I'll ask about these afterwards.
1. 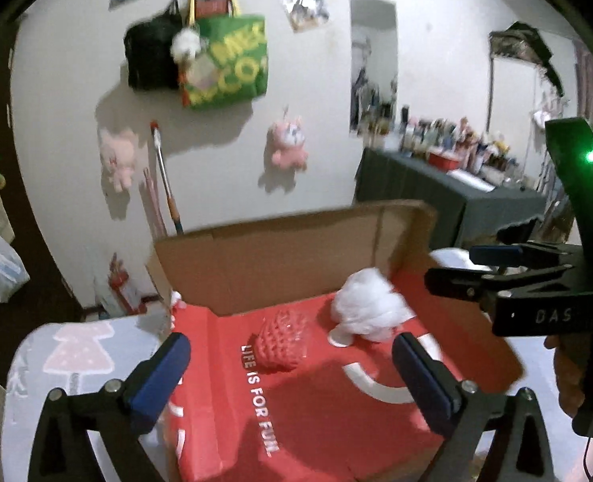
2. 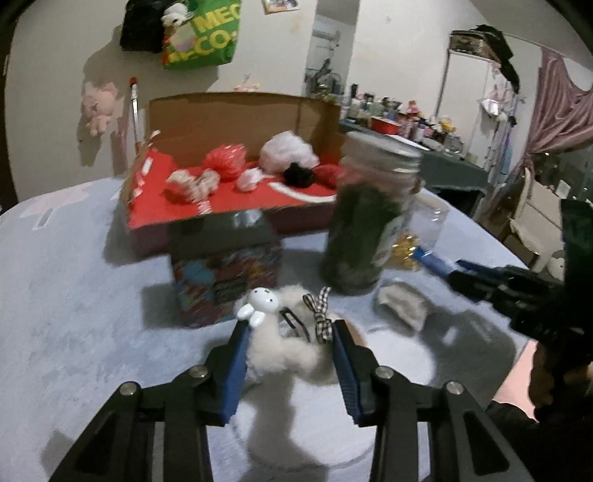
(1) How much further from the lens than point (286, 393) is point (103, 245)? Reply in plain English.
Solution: I'd say 76 mm.
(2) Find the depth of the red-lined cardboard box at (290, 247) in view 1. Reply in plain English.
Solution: Estimated at 308 mm.
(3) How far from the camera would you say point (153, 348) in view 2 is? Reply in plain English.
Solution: It's about 131 mm away.
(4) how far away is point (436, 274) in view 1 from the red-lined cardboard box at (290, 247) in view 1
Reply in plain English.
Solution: My estimate is 196 mm.
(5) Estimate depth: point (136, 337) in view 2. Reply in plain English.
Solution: Depth: 134 mm.
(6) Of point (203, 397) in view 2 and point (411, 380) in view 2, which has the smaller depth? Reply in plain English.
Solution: Point (203, 397) in view 2 is nearer.
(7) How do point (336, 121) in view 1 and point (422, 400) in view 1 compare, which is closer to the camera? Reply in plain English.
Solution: Point (422, 400) in view 1 is closest.
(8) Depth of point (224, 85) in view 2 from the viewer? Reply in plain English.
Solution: It's roughly 1033 mm from the lens.
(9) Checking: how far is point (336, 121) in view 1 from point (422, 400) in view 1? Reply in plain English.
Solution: My estimate is 1234 mm.
